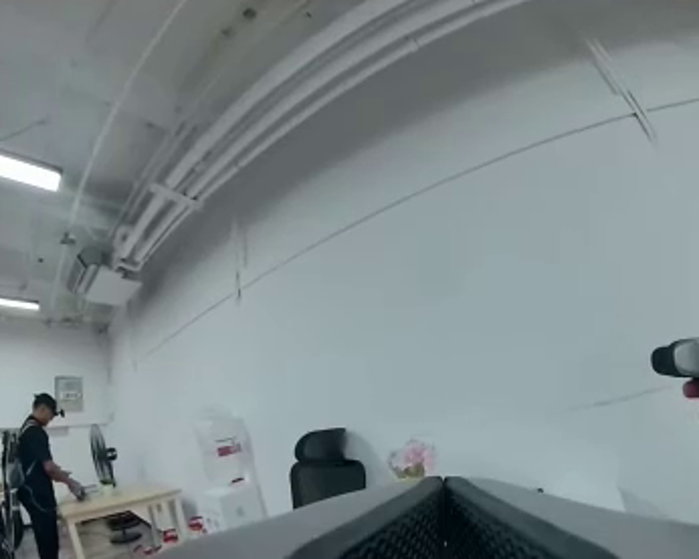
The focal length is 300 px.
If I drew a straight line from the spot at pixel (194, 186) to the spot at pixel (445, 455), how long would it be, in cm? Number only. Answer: 215.6
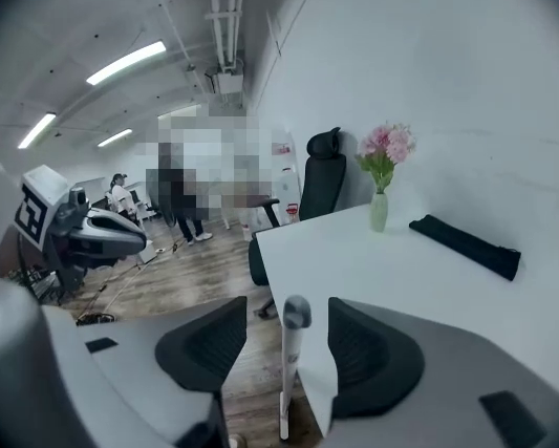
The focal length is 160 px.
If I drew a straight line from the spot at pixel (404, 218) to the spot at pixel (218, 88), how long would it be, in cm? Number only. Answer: 393.6
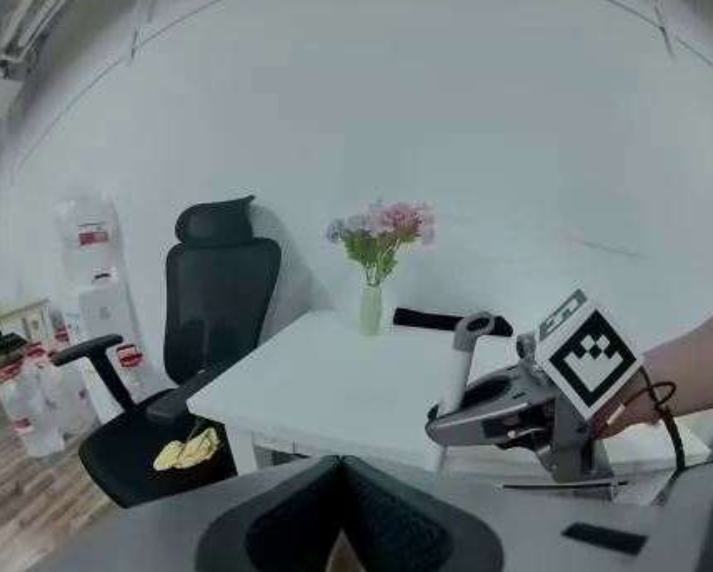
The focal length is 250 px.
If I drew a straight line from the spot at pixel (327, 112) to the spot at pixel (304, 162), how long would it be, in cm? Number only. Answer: 17.9
